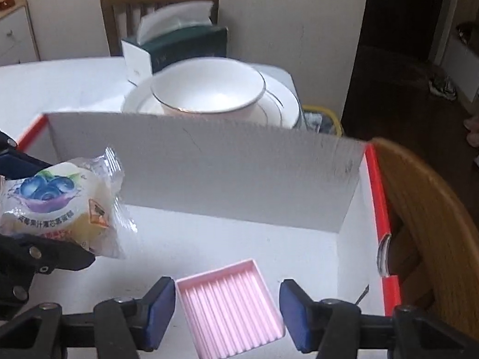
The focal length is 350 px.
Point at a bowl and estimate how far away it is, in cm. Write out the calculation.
Position in the image: (204, 86)
Edges: (151, 86), (266, 86)
Size in pixels = 266 - 151 = 115 px
Physical size: about 11.7 cm
Depth = focal length * physical size / size in pixels = 350 * 11.7 / 115 = 35.6 cm
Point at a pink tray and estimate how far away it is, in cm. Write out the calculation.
Position in the image: (232, 316)
Edges: (188, 323), (269, 296)
Size in pixels = sqrt((269 - 188)^2 + (323 - 296)^2) = 85 px
Physical size: about 3.8 cm
Depth = focal length * physical size / size in pixels = 350 * 3.8 / 85 = 15.6 cm
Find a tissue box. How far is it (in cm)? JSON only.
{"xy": [201, 40], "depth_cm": 47.9}
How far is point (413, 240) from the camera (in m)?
0.362
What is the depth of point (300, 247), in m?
0.306
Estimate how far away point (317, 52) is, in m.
1.159
